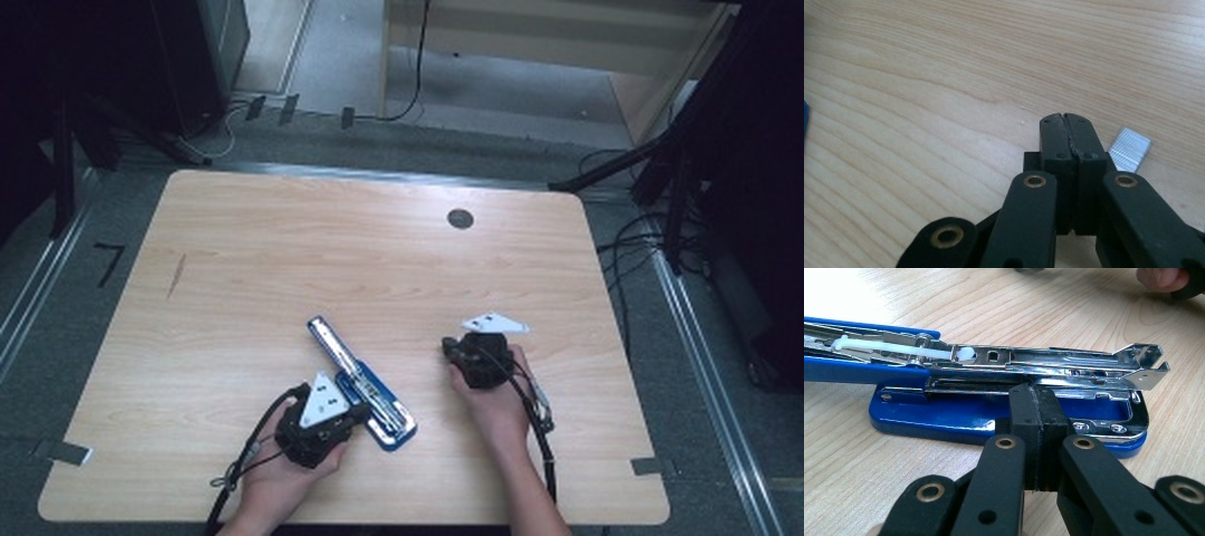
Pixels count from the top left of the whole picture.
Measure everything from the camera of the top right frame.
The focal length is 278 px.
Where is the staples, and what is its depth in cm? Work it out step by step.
Position in the image: (1130, 148)
Edges: (1113, 144), (1143, 159)
Apparent size = √((1143 − 1113)² + (159 − 144)²) = 34 px
Physical size ≈ 1.2 cm
Distance from the camera = focal length × physical size ÷ apparent size = 278 × 1.2 ÷ 34 = 9.8 cm
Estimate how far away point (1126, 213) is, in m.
0.061
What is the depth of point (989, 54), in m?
0.145
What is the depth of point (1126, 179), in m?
0.074
